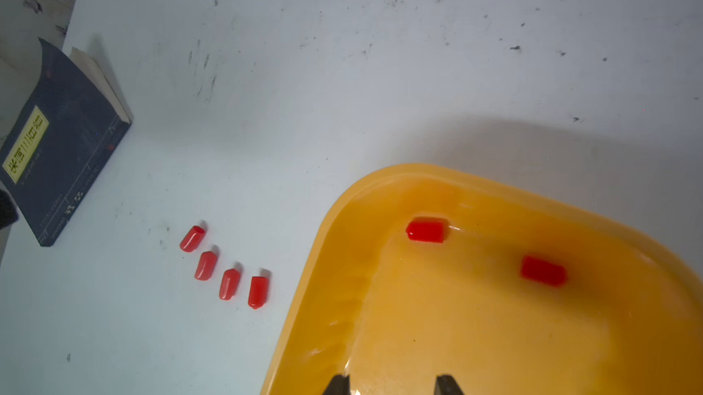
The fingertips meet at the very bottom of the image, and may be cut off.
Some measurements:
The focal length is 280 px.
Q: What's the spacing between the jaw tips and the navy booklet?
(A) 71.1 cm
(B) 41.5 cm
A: B
